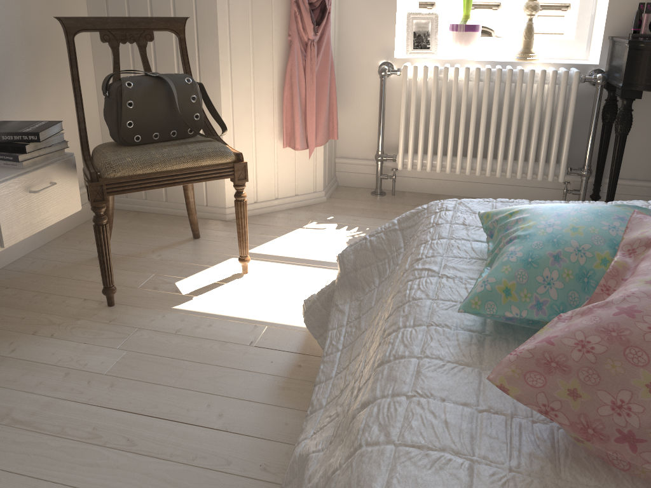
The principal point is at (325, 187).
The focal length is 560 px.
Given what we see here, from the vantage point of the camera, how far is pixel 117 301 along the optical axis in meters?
1.85

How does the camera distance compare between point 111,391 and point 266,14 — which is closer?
point 111,391

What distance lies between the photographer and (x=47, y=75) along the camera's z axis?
2234mm

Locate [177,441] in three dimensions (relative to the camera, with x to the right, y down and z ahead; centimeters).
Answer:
(-33, 57, 126)

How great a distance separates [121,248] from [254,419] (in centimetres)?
117

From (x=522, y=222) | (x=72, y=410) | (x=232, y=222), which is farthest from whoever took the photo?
(x=232, y=222)

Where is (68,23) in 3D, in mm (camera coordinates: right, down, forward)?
(-900, -573, 1963)

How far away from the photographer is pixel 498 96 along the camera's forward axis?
8.51 feet

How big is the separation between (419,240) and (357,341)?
0.79 feet

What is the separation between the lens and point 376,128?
2945mm

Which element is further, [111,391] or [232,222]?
[232,222]

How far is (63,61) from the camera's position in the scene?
2.32m

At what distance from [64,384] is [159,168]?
0.69 metres

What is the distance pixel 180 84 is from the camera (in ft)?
6.29

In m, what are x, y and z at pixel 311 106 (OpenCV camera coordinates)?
(-0.06, -0.37, 2.57)

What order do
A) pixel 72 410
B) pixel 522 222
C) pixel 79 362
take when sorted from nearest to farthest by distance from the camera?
pixel 522 222 < pixel 72 410 < pixel 79 362

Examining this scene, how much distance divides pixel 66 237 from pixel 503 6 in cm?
235

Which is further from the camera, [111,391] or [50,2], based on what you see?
[50,2]

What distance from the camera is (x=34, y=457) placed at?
1.21 meters

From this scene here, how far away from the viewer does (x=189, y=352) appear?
1.59 meters

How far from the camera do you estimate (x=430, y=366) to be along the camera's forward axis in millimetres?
710

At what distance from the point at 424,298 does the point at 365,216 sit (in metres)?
1.74

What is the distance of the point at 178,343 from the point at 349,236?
967 mm
